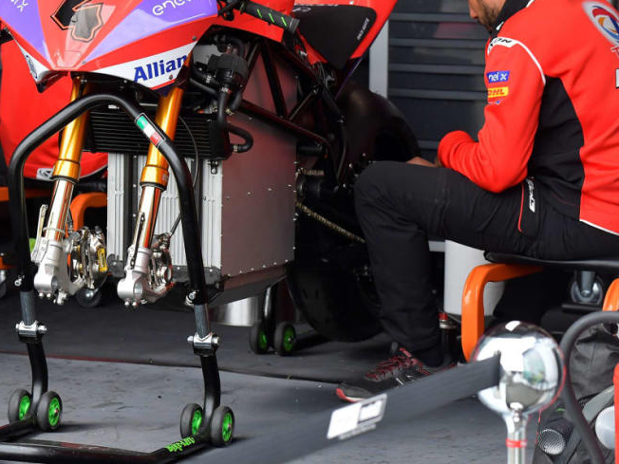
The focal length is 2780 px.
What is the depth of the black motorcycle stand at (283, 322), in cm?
834.4
